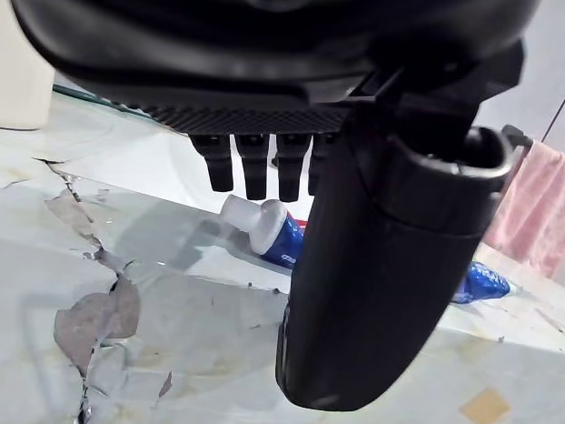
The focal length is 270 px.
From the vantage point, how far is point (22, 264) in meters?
0.105

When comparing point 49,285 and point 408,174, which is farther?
point 49,285

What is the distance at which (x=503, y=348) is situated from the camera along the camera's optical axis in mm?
162

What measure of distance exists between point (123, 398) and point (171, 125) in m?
0.126

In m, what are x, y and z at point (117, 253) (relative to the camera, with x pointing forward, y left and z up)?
(0.118, 0.068, -0.017)

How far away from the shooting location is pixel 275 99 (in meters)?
0.058

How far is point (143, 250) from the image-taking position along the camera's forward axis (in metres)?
0.125

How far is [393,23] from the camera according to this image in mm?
41

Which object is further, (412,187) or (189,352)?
(189,352)

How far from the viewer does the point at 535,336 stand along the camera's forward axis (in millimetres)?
183

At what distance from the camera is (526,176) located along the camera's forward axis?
0.654 m

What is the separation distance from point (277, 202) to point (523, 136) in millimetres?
839

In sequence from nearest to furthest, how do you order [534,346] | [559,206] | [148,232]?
[148,232], [534,346], [559,206]

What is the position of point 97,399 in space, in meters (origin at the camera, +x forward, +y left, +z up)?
(0.124, 0.083, -0.084)

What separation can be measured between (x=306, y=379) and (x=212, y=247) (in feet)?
0.299

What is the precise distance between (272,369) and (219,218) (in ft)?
0.313

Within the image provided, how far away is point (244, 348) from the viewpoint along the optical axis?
130mm

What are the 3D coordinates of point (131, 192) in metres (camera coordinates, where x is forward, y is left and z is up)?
(0.178, 0.094, 0.012)

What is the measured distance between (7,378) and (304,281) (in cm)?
13.9

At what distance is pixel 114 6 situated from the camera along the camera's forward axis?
42mm

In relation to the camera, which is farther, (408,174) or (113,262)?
(113,262)

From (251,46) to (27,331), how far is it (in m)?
0.136

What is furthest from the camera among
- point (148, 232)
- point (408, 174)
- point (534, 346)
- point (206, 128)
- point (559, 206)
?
point (559, 206)
